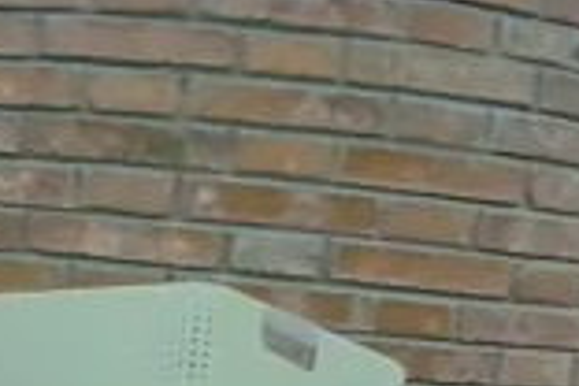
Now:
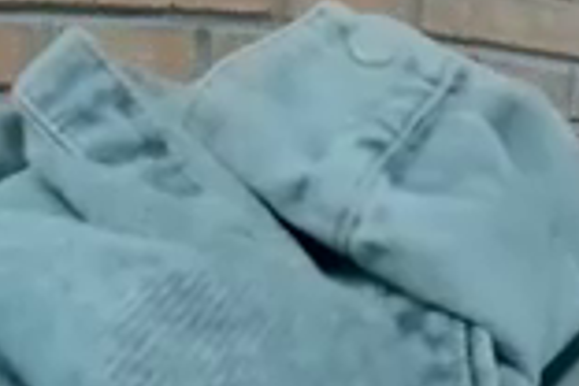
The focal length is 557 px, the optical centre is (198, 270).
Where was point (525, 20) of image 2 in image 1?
[440, 72]
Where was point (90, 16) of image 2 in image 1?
[113, 67]
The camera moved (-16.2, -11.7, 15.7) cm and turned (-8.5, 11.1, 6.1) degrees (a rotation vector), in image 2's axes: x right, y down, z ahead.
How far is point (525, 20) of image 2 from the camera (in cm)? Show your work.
In image 1: (440, 72)
Lens distortion: too large to triangulate
Depth ≈ 44.5 cm
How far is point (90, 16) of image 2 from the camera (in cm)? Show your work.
In image 1: (113, 67)
Lens distortion: too large to triangulate
Depth ≈ 39.4 cm
